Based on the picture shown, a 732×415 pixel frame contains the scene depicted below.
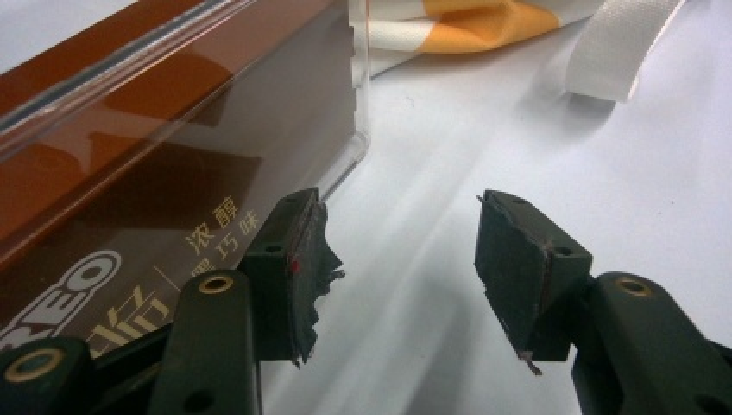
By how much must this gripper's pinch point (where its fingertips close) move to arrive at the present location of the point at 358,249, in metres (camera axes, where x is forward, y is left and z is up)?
(0.013, 0.012, -0.007)

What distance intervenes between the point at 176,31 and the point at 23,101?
46mm

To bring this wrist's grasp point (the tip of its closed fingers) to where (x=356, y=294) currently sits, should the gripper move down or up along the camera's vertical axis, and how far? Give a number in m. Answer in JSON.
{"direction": "down", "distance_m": 0.020}

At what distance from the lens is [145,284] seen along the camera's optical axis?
0.272 feet

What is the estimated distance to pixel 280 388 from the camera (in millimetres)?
103

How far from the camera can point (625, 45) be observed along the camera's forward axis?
128mm

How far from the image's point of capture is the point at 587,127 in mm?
158

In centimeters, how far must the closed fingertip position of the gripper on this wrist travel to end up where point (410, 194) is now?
3.0

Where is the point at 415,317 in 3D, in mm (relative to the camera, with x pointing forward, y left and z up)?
(113, -15, -33)

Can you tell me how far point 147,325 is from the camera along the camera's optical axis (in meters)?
0.088

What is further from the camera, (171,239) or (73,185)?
(171,239)

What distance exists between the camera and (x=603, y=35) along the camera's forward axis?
131 millimetres

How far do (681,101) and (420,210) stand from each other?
134mm

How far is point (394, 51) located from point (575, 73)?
77 mm

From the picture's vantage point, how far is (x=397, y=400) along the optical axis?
10.0 cm

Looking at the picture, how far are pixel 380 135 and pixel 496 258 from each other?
90 mm

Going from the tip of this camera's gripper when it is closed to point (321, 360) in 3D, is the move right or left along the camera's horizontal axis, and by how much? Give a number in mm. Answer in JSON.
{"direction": "left", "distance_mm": 22}

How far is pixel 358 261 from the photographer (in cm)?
12.4

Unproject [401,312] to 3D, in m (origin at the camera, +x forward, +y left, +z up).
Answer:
(0.114, -0.011, -0.032)

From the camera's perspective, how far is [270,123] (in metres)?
0.098

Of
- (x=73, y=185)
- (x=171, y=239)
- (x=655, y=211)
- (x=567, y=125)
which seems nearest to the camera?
(x=73, y=185)

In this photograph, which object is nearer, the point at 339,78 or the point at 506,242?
the point at 506,242

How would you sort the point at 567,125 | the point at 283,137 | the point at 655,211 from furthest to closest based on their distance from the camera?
1. the point at 567,125
2. the point at 655,211
3. the point at 283,137

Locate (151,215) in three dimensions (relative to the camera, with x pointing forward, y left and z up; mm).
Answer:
(77, 45, -2)

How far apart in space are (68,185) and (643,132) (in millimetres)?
193

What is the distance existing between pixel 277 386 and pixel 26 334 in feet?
0.191

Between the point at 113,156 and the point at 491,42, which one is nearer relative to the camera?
the point at 113,156
